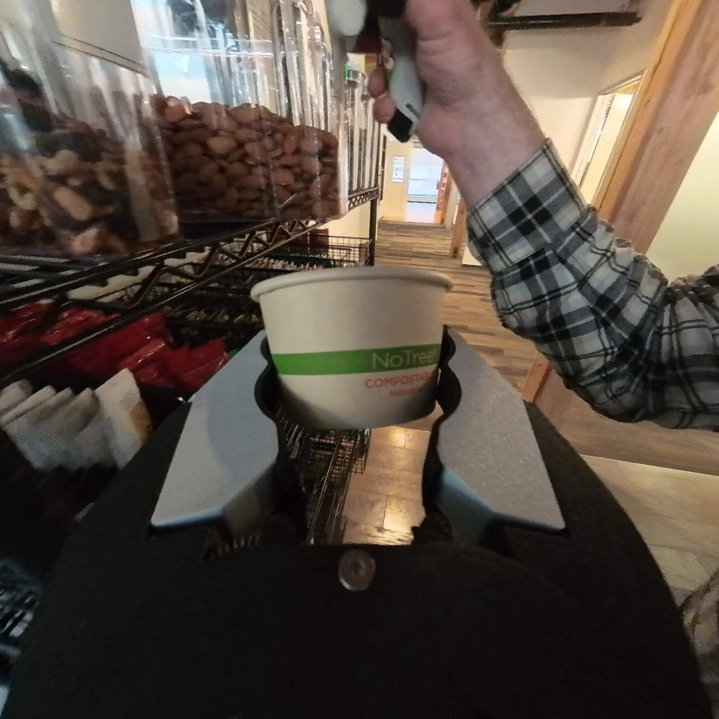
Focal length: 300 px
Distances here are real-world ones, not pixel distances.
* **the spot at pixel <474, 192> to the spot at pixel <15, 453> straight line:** 31.3 cm
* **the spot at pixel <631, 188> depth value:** 105.7 cm
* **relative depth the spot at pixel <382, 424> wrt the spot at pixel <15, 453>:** -2.7 cm
